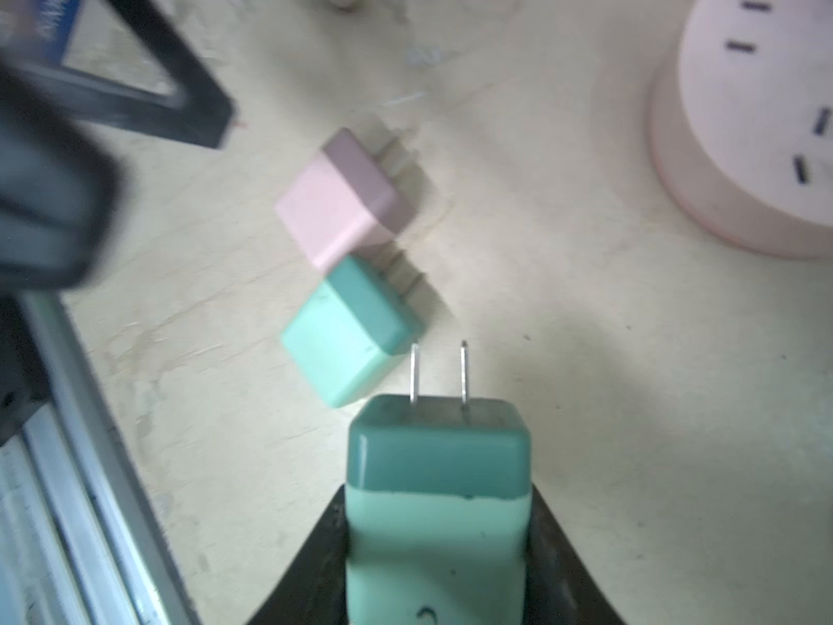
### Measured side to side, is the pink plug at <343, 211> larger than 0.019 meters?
yes

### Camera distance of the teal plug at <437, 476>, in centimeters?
About 7.3 centimeters from the camera.

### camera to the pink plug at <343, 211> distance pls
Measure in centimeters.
Roughly 14.1 centimeters from the viewpoint.

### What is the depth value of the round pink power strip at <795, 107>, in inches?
Roughly 4.0 inches.

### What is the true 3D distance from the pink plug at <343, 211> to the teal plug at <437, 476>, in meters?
Best guess: 0.103 meters.

